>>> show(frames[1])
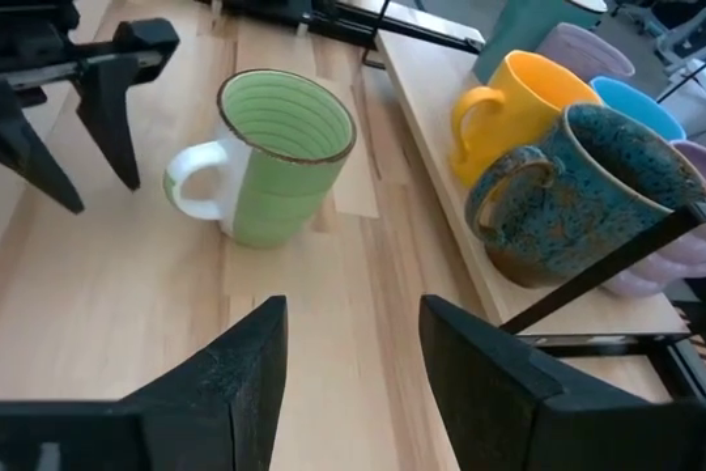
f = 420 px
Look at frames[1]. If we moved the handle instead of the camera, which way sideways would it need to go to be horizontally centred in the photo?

Right

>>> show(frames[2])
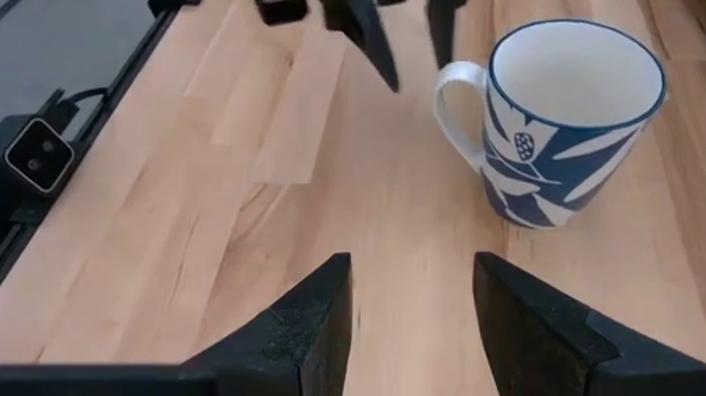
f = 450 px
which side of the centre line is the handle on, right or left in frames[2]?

Right

